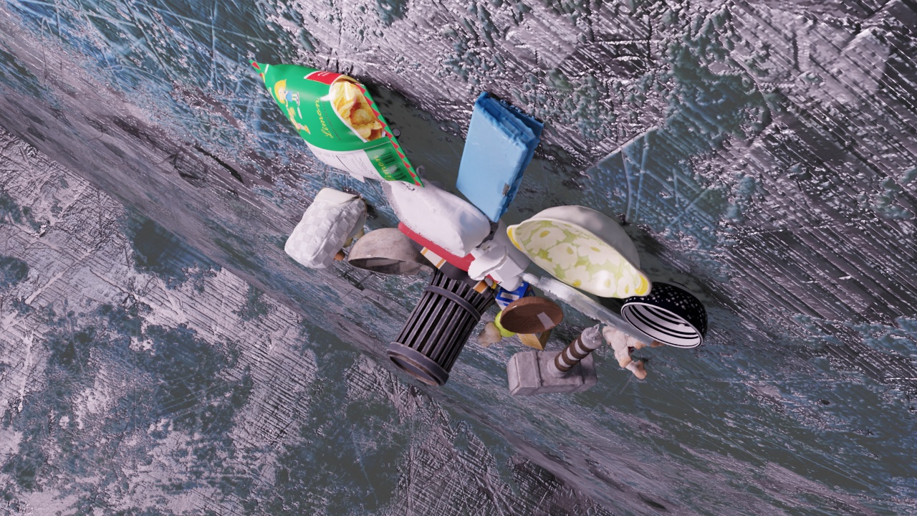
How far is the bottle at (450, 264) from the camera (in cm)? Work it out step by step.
Edge pixels: (409, 238), (495, 281)
Real span across the view ≈ 17.8 cm
Span in the image = √((495 − 409)² + (281 − 238)²) = 96 px
Focal length ≈ 660 px
Distance = focal length × real span ÷ span in the image = 660 × 17.8 ÷ 96 = 122.4 cm
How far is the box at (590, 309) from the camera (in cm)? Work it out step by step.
Edge pixels: (523, 274), (658, 344)
Real span across the view ≈ 25.2 cm
Span in the image = √((658 − 523)² + (344 − 274)²) = 152 px
Distance = focal length × real span ÷ span in the image = 660 × 25.2 ÷ 152 = 109.4 cm
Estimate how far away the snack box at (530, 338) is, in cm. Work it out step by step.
Edge pixels: (517, 287), (543, 349)
Real span across the view ≈ 13.5 cm
Span in the image = √((543 − 517)² + (349 − 287)²) = 67 px
Distance = focal length × real span ÷ span in the image = 660 × 13.5 ÷ 67 = 133.0 cm
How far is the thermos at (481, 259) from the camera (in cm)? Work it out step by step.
Edge pixels: (398, 224), (529, 263)
Real span across the view ≈ 24.2 cm
Span in the image = √((529 − 398)² + (263 − 224)²) = 137 px
Distance = focal length × real span ÷ span in the image = 660 × 24.2 ÷ 137 = 116.6 cm
